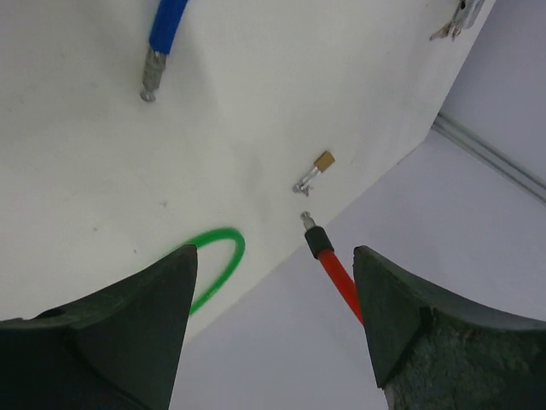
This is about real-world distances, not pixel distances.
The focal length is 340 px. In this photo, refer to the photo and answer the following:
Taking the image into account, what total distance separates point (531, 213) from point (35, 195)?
0.867 m

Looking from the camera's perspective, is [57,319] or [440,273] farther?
[440,273]

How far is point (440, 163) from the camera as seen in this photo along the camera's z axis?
31.01 inches

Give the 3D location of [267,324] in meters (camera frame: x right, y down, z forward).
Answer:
(-0.017, 0.229, 0.664)

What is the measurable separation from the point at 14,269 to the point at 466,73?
0.809m

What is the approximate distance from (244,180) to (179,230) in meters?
0.088

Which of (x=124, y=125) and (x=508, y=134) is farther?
(x=508, y=134)

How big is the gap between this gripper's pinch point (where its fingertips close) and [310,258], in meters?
0.576

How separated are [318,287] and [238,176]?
404 mm

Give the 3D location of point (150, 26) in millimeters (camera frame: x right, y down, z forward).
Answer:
(-70, -101, 184)

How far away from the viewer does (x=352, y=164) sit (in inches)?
22.72

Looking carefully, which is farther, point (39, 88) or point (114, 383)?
point (39, 88)

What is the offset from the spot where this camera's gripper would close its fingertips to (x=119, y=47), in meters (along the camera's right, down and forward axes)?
(-0.085, -0.107, 0.031)

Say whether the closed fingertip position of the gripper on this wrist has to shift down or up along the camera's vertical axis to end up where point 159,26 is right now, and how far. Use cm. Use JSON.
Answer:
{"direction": "up", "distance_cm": 11.9}

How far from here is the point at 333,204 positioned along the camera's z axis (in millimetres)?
670

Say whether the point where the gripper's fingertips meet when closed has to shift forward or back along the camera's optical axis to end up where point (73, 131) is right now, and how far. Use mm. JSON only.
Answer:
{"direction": "forward", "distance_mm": 48}

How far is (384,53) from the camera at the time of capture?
0.380m

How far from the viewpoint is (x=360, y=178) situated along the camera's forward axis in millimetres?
670

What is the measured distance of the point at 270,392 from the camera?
0.612 metres

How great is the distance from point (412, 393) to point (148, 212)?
26.3 cm

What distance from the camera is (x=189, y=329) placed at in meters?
0.617

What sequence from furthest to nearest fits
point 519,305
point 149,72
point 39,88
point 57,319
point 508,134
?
point 508,134 > point 519,305 > point 149,72 > point 39,88 > point 57,319

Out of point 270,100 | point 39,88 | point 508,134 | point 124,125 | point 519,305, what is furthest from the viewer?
point 508,134

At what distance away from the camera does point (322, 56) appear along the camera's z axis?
30.9 cm

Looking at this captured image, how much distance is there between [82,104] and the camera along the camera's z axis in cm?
18.9

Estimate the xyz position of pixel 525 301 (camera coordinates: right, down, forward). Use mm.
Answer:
(482, 180, 639)

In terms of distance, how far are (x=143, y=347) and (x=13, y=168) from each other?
161 mm
